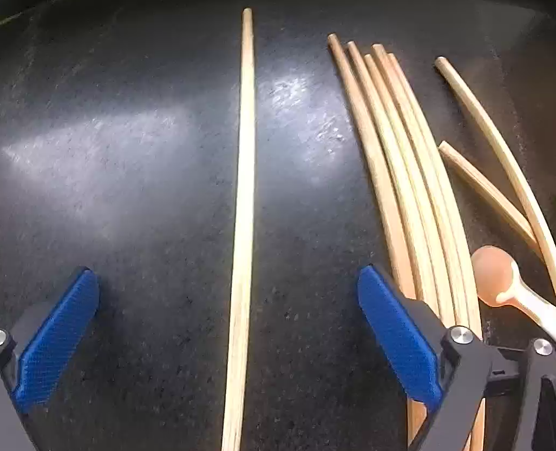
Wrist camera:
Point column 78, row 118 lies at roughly five inches from the camera.
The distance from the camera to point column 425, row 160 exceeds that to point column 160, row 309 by one inch.
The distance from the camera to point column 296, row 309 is five inches.
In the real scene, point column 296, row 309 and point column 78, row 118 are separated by five inches, point to point.
